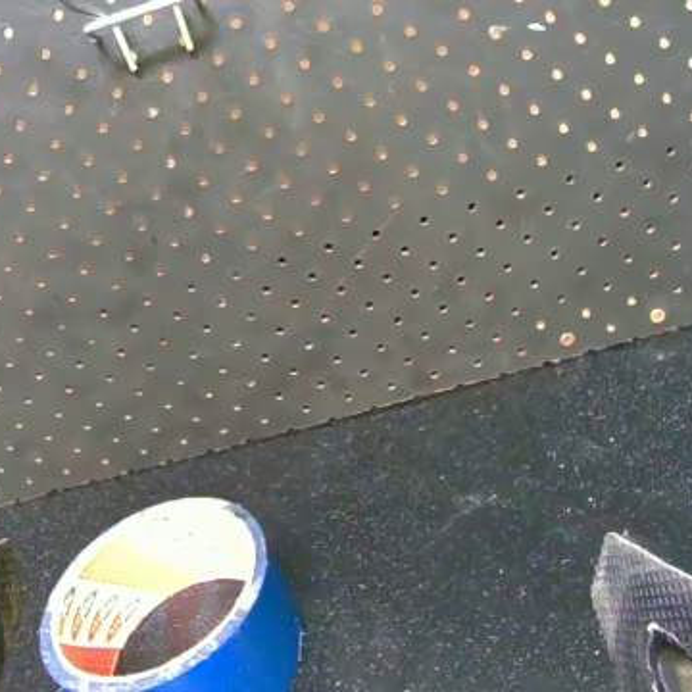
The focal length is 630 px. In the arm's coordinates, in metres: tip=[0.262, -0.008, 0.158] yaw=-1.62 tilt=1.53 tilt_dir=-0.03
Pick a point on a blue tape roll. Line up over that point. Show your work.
Blue tape roll: pixel (270, 619)
Where the gripper would land: below the image
Error right in the image ≈ -0.050 m
Error up in the image ≈ 0.078 m
Image right, in the arm's axes = (cos(yaw), sin(yaw)) = (cos(-1.62), sin(-1.62)) = (-0.049, -0.999)
Image up, in the arm's axes = (-sin(yaw), cos(yaw)) = (0.999, -0.049)
Move = error right * image right + error up * image up = -0.050 * (-0.049, -0.999) + 0.078 * (0.999, -0.049) = (0.080, 0.046) m
Goal = tip + move = (0.262, -0.008) + (0.080, 0.046) = (0.342, 0.038) m
Distance to move = sqrt(0.080^2 + 0.046^2) = 0.092 m
Lined up already (within 0.02 m)? 0.092 >= 0.02, so no
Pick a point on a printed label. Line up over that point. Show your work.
Printed label: pixel (143, 608)
Where the gripper would land: below the image
Error right in the image ≈ -0.123 m
Error up in the image ≈ 0.116 m
Image right, in the arm's axes = (cos(yaw), sin(yaw)) = (cos(-1.62), sin(-1.62)) = (-0.049, -0.999)
Image up, in the arm's axes = (-sin(yaw), cos(yaw)) = (0.999, -0.049)
Move = error right * image right + error up * image up = -0.123 * (-0.049, -0.999) + 0.116 * (0.999, -0.049) = (0.122, 0.117) m
Goal = tip + move = (0.262, -0.008) + (0.122, 0.117) = (0.384, 0.109) m
Distance to move = sqrt(0.122^2 + 0.117^2) = 0.169 m
Lined up already (within 0.02 m)? 0.169 >= 0.02, so no
